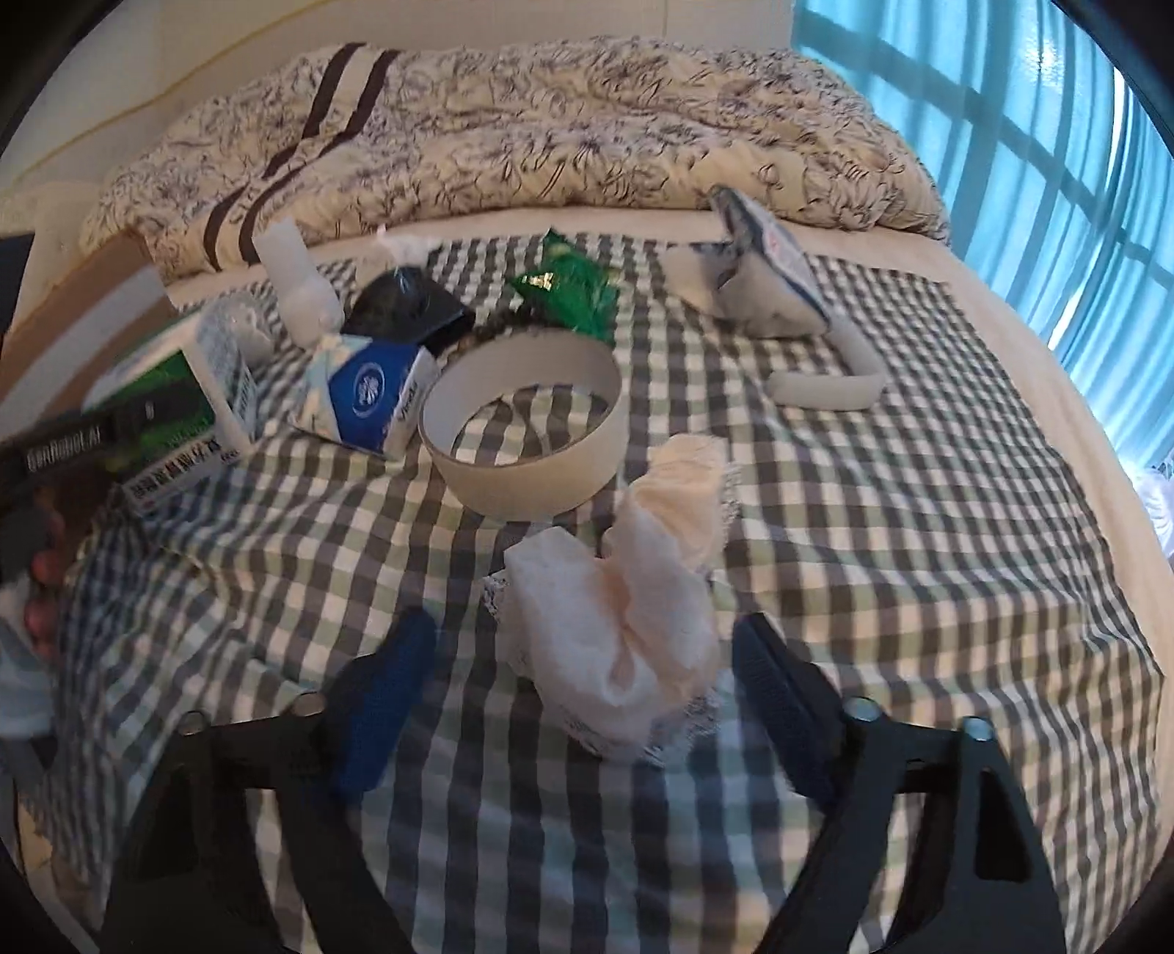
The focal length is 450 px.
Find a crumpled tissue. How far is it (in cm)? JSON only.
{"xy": [632, 610], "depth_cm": 10.6}
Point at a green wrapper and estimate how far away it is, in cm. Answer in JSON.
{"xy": [569, 287], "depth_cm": 22.6}
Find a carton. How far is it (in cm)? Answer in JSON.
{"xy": [224, 389], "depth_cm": 17.2}
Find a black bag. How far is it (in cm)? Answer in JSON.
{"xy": [404, 309], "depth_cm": 22.8}
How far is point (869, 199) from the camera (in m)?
0.355
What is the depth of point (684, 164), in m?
0.372
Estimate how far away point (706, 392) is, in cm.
21.2
